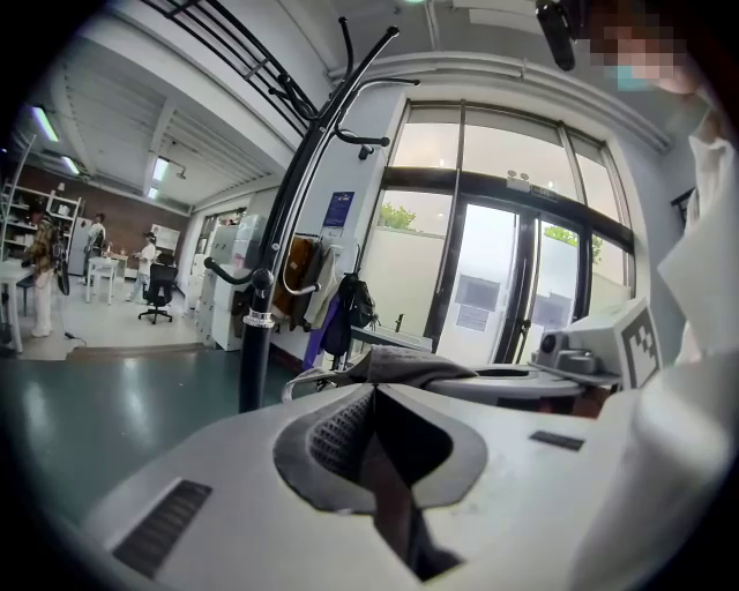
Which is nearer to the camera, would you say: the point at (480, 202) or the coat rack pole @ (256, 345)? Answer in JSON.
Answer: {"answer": "coat rack pole @ (256, 345)"}
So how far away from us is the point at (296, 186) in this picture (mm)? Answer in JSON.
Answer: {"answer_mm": 248}
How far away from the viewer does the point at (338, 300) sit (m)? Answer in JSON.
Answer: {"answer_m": 1.494}
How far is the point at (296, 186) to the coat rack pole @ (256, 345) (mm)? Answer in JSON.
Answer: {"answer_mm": 276}
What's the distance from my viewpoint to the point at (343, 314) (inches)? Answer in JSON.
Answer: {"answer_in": 57.2}
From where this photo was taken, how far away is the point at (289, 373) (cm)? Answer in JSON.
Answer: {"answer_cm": 172.0}
